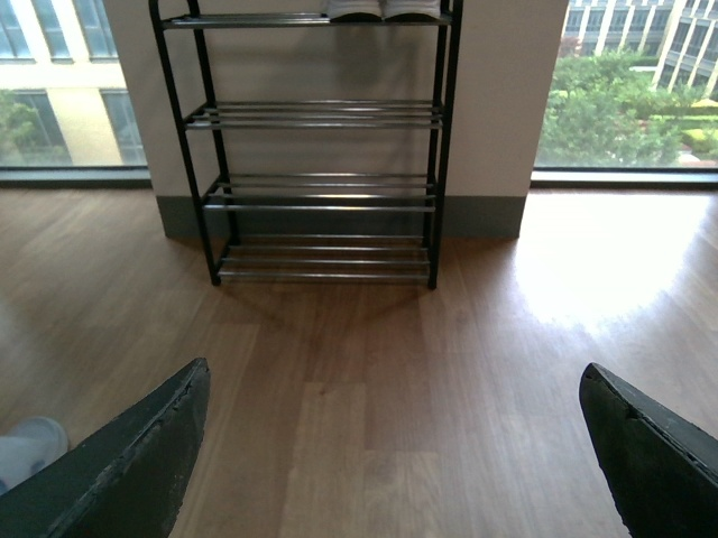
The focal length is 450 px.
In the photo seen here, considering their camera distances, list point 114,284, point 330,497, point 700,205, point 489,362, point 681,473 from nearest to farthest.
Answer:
1. point 681,473
2. point 330,497
3. point 489,362
4. point 114,284
5. point 700,205

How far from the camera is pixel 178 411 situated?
0.270 ft

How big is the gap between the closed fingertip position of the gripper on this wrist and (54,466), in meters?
0.06

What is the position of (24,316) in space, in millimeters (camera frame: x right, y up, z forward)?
(-699, -88, 923)

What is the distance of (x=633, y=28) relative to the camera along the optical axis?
1332 millimetres

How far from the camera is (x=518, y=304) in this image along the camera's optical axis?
0.95 m

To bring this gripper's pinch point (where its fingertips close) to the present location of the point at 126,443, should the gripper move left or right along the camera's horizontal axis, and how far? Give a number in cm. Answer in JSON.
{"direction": "left", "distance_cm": 4.5}

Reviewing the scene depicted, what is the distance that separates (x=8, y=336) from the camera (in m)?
0.87

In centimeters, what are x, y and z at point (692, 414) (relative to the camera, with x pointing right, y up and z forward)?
(52.5, -22.0, 69.6)

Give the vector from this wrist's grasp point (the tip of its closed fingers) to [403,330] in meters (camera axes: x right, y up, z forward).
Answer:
(0.078, -0.087, 0.778)

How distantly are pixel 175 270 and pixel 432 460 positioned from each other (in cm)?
75.2

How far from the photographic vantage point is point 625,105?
1.45m

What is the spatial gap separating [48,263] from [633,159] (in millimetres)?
1819

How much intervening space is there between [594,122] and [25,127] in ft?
6.32

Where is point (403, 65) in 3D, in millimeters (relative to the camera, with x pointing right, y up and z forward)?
(99, 472, 1004)

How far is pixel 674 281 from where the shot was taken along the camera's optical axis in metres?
1.02

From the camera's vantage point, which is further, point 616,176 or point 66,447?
point 616,176

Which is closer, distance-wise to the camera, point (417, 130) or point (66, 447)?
point (66, 447)

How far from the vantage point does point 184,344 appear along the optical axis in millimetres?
848

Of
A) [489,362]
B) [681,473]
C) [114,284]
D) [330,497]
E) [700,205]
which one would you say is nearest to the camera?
[681,473]

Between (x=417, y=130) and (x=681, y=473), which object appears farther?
(x=417, y=130)

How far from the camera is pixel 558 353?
0.82 m

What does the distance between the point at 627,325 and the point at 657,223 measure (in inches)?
22.13

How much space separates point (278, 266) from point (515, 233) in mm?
650

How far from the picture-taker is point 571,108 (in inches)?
57.65

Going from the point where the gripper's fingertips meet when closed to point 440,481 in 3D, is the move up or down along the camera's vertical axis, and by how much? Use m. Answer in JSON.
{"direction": "down", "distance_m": 0.265}

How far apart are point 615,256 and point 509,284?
1.080 feet
